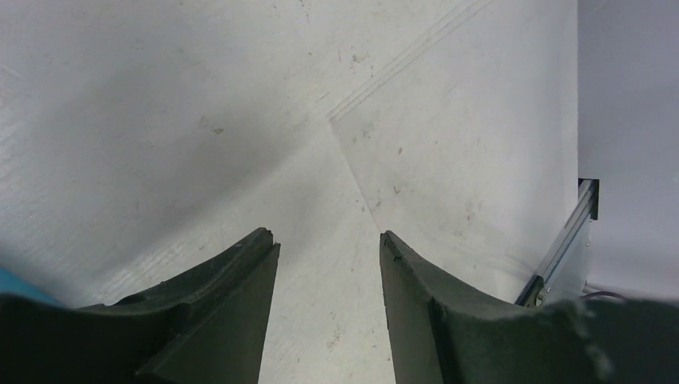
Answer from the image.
Operator: Depth estimate for the spot at x=225, y=340, please.
Robot: about 86 mm
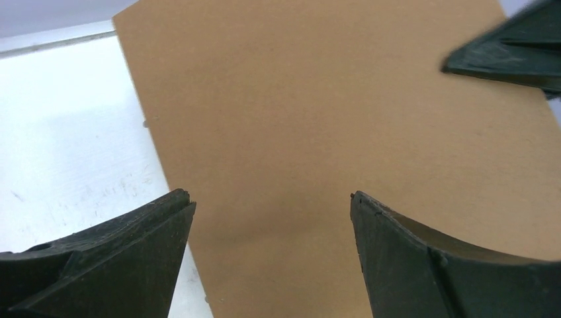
Operator: Depth estimate for the spot at x=37, y=38, please.
Robot: about 405 mm
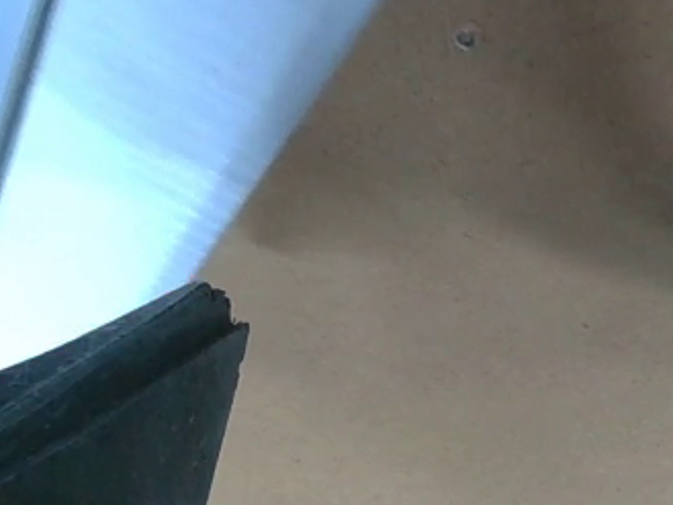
Operator: Depth estimate for the spot at x=170, y=338, please.
Robot: about 130 mm
